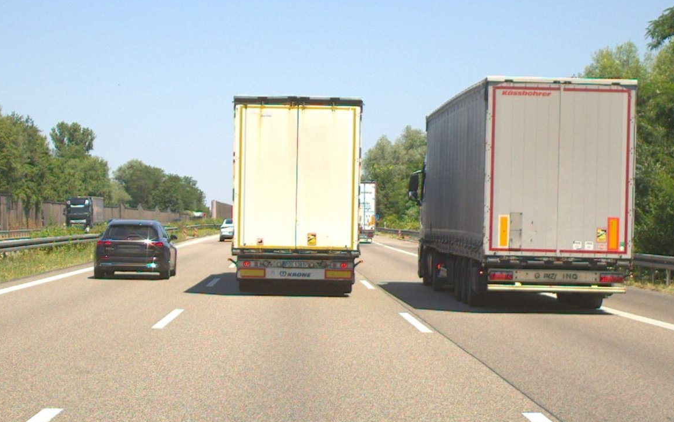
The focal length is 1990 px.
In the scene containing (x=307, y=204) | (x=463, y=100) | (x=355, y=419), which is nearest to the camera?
(x=355, y=419)

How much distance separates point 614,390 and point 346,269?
21234 millimetres

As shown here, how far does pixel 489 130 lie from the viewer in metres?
36.1

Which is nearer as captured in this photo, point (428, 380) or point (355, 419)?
point (355, 419)

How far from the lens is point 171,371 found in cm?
1971

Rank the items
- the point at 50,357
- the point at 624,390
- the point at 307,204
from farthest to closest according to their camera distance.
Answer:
the point at 307,204 > the point at 50,357 > the point at 624,390

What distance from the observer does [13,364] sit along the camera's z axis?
66.7 feet

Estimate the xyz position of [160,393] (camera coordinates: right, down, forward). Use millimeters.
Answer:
(-1537, 1576, 17302)

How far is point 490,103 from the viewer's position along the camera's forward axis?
3654 centimetres

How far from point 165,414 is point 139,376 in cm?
353

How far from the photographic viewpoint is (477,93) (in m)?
39.1

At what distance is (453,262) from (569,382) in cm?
2533

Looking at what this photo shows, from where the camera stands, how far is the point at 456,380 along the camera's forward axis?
18.9m

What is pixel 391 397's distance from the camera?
17.3m

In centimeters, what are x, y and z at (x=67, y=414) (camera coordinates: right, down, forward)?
(-212, 159, 1566)

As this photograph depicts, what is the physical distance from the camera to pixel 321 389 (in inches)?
699

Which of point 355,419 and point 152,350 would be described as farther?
point 152,350

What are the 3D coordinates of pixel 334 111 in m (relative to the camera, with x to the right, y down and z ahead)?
(-0.04, -1.93, 38.85)

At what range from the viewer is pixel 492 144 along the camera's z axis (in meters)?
35.8

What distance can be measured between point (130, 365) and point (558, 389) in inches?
185

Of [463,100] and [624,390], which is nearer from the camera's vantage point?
[624,390]

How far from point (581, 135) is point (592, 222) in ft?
4.66

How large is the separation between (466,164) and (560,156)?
8.46 meters
